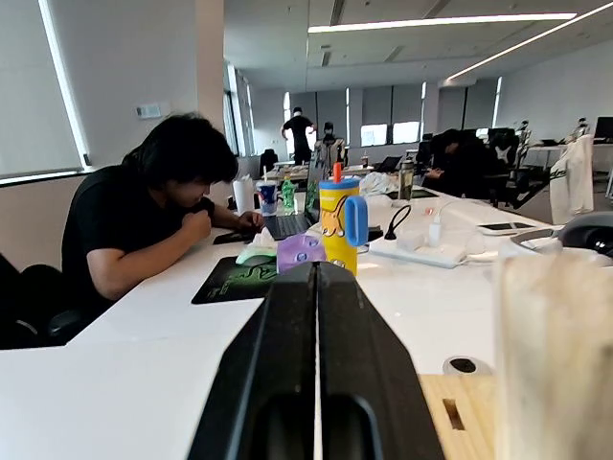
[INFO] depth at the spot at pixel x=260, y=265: 75.9cm
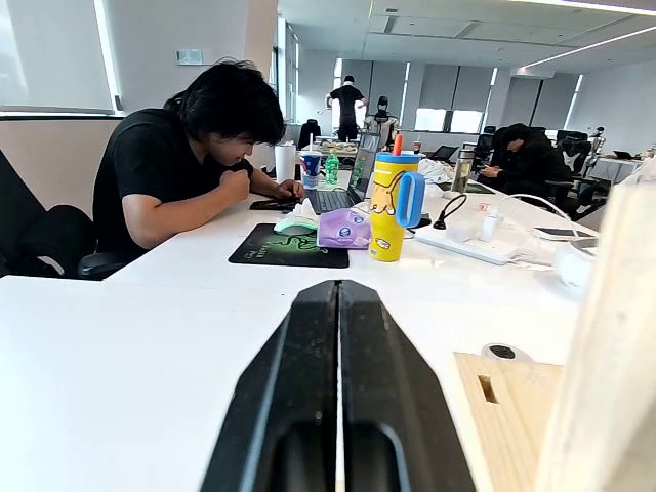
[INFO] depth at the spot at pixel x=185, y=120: 85.5cm
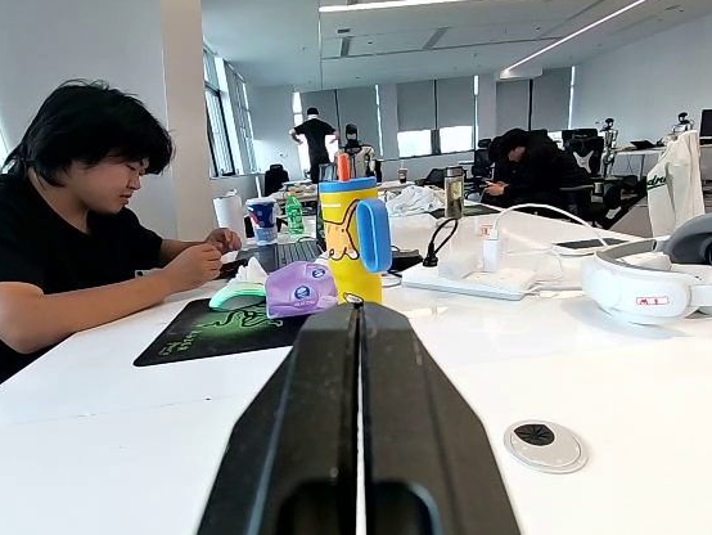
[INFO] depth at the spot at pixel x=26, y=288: 65.9cm
